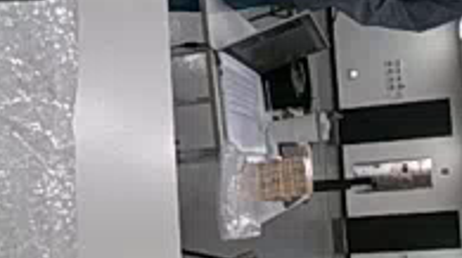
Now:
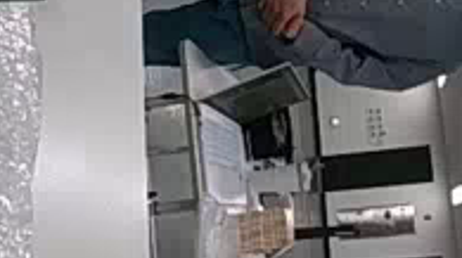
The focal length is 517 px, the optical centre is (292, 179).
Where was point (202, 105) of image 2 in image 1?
[222, 54]
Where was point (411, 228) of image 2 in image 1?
[428, 182]
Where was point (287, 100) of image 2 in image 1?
[306, 49]
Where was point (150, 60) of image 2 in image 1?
[171, 7]
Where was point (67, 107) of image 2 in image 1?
[99, 52]
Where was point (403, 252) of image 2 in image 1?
[421, 205]
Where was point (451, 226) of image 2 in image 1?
out of view
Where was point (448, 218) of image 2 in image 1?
out of view
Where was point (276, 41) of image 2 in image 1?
out of view
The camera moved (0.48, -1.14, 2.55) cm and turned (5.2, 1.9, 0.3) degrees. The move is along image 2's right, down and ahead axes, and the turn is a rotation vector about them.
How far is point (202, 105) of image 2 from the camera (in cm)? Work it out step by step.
In image 1: (222, 54)
Lens distortion: small
Without the rotation = (222, 54) rotated by (-5.2, -1.9, -0.3) degrees = (205, 103)
Shift in x = 205 - 202 = 3 px, too small to triangulate
Depth ~ 121.9 cm
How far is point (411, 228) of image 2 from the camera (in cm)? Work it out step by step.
In image 1: (428, 182)
Lens distortion: small
Without the rotation = (428, 182) rotated by (-5.2, -1.9, -0.3) degrees = (411, 228)
Shift in x = 411 - 411 = 0 px, too small to triangulate
Depth ~ 826.7 cm
